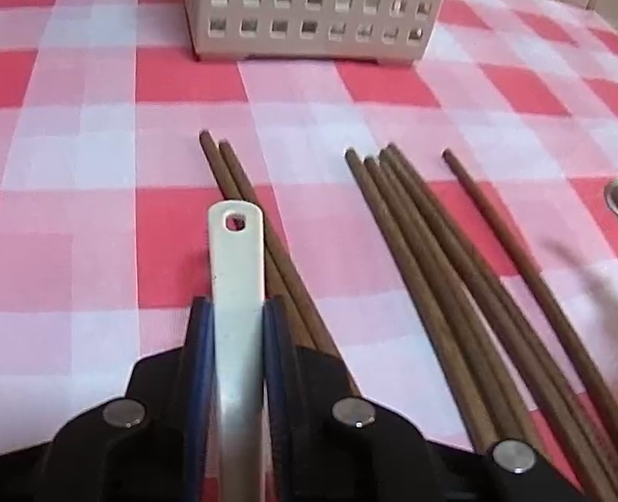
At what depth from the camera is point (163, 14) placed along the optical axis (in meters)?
0.292

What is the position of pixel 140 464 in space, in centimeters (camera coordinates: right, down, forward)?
(-2.4, 3.3, 7.1)

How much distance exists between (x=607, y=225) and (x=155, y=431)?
0.834 feet

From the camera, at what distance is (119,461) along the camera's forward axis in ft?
0.229

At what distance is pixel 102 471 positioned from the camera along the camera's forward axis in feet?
0.209

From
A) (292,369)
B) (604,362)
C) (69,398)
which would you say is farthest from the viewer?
(604,362)

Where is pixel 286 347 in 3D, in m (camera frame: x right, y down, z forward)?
(-0.004, 0.019, 0.100)

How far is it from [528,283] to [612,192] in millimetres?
52

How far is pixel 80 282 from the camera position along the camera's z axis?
165 mm

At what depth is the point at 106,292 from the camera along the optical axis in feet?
0.543

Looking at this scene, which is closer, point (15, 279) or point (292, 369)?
point (292, 369)

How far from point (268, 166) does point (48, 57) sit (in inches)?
5.50

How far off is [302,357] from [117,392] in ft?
0.244

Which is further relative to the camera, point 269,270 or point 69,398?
point 269,270

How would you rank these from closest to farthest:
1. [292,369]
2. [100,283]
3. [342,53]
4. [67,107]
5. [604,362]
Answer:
1. [292,369]
2. [100,283]
3. [604,362]
4. [67,107]
5. [342,53]

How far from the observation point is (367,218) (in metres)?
0.214

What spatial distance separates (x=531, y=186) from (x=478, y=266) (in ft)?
0.261

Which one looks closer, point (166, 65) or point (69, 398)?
point (69, 398)

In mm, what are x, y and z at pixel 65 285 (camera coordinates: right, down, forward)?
(-82, 13, 163)

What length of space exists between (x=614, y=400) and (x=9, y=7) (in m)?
0.394

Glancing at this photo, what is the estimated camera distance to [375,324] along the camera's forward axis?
182mm

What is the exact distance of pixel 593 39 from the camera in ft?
1.462

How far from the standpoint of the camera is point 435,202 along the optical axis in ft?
0.727
